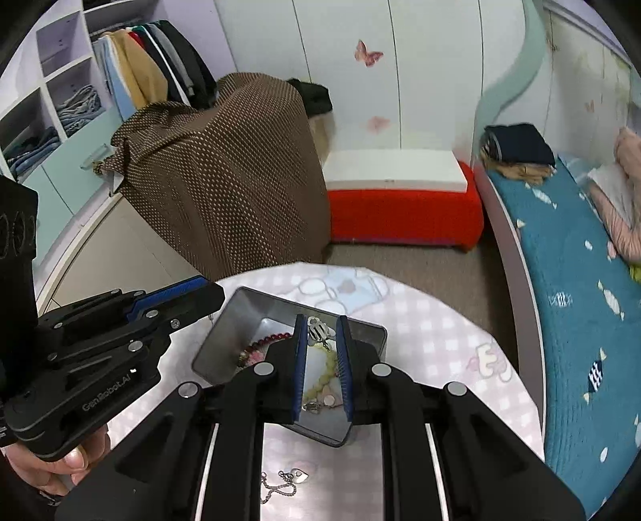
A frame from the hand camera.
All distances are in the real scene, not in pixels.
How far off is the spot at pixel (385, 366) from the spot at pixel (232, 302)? 17.4 centimeters.
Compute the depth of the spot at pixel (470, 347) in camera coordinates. 20.2 centimeters.
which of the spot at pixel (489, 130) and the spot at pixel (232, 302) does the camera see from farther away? The spot at pixel (489, 130).
